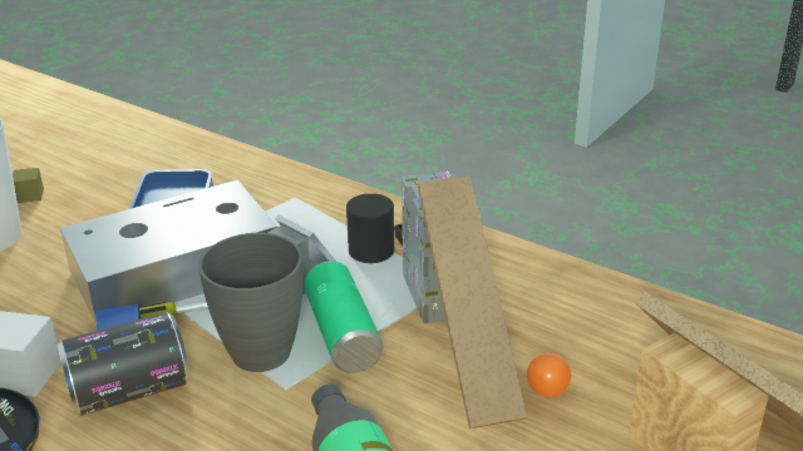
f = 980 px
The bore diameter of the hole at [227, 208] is 0.028 m.
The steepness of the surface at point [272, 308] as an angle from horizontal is 85°.
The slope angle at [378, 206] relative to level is 0°.
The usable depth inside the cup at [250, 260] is 0.114 m.
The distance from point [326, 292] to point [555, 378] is 0.251 m.
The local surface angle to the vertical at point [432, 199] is 52°.
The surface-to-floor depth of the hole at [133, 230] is 0.017 m.
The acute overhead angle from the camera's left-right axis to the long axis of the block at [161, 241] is 29°.
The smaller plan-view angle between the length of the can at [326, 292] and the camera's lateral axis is 73°.
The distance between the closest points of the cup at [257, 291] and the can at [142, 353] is 0.033 m.
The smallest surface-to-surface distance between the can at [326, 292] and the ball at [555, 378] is 0.144 m.
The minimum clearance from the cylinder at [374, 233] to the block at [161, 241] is 0.082 m.
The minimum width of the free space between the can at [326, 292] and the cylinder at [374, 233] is 0.064 m.
